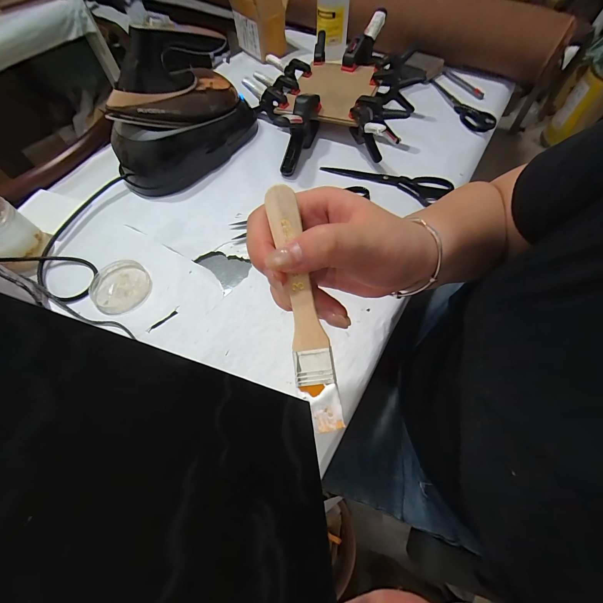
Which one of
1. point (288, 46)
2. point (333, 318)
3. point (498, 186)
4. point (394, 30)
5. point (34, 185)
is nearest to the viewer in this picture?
point (333, 318)

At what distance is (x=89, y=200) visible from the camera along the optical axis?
0.527 m

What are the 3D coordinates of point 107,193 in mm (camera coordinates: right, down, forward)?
(-367, -204, 534)

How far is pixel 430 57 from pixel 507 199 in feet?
1.863

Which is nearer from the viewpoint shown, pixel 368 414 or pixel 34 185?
pixel 368 414

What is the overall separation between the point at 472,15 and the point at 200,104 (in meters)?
0.619

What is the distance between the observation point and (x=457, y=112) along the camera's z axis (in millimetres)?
619

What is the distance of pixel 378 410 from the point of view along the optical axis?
51.0cm

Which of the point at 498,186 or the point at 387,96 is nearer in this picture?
the point at 498,186

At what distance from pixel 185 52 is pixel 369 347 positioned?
59.1 centimetres

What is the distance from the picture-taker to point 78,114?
145.8cm

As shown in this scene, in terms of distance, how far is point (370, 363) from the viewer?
1.254 ft

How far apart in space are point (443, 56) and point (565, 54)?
9.94 inches

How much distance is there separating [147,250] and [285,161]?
0.299 m

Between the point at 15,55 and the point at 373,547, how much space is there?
2075mm

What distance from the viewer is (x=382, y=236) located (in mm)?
159

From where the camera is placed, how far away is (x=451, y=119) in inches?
24.30

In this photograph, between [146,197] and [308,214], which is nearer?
[308,214]

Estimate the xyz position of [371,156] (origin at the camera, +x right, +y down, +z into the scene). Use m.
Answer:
(0.134, -0.276, 0.540)

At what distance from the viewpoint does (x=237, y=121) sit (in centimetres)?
57.6

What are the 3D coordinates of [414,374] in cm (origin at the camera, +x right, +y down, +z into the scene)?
(18.0, 11.6, 44.9)

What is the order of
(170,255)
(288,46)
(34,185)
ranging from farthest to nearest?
1. (288,46)
2. (34,185)
3. (170,255)

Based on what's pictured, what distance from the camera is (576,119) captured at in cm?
140.6
